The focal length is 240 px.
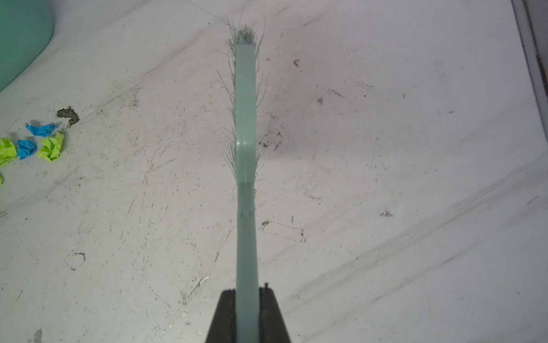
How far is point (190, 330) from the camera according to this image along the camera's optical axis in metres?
0.25

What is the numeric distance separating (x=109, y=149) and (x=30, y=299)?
0.594 ft

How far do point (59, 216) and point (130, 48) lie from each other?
219 mm

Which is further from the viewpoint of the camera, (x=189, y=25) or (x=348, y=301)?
(x=189, y=25)

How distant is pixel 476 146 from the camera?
0.31 m

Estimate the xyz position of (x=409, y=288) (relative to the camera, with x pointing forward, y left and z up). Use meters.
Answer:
(0.279, -0.143, -0.117)

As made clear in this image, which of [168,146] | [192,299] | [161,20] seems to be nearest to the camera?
[192,299]

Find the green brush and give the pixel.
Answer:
[245, 106]

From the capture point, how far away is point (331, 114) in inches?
11.91

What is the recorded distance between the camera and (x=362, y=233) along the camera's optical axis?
0.28m

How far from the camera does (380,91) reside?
1.024 ft

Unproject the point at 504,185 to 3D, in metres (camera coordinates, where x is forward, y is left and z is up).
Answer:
(0.305, -0.258, -0.015)

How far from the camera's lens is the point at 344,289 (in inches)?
10.77

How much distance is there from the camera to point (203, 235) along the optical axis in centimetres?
26.9

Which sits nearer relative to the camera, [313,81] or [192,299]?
[192,299]

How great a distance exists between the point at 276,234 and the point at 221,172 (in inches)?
3.66

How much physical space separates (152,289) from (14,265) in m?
0.17

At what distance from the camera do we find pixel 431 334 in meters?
0.27
